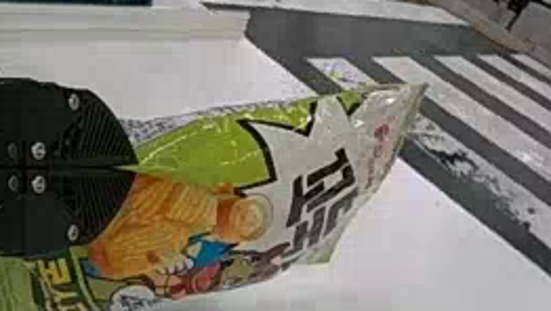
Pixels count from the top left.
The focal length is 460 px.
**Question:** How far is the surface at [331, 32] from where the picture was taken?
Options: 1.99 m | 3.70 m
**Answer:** 3.70 m

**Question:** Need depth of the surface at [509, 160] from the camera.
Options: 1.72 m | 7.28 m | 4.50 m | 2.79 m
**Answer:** 2.79 m

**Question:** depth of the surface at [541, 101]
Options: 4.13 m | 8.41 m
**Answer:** 4.13 m

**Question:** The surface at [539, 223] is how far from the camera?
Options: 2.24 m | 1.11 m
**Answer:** 2.24 m

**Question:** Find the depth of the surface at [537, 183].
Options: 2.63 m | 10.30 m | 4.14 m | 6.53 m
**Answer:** 2.63 m

